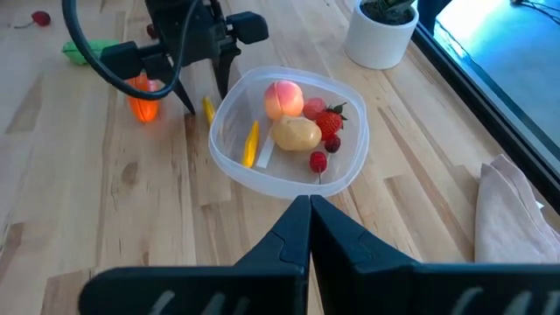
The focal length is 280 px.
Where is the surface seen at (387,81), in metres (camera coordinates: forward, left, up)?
(0.468, -0.172, 0.129)

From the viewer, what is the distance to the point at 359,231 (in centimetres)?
7.4

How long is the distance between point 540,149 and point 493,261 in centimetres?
20.5

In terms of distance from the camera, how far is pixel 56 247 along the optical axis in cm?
27.6

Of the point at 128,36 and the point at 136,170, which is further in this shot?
the point at 128,36

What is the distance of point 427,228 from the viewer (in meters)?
0.320

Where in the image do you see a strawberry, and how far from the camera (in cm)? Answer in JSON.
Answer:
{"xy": [331, 122], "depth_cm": 35.7}

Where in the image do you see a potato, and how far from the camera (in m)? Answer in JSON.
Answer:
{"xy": [297, 132], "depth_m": 0.338}

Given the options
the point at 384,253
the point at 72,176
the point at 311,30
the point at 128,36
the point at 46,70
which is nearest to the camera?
the point at 384,253

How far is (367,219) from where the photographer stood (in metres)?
0.321

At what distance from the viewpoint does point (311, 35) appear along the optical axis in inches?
20.74

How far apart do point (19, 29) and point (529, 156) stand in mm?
805

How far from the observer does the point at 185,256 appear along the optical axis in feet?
0.920

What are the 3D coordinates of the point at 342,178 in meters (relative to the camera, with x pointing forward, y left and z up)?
(0.328, -0.068, -0.021)

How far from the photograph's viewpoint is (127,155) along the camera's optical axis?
1.122ft

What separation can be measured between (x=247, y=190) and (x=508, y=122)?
39.0 centimetres

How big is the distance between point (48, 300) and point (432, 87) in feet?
1.855

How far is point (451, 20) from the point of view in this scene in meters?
2.252

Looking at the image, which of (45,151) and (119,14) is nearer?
(45,151)
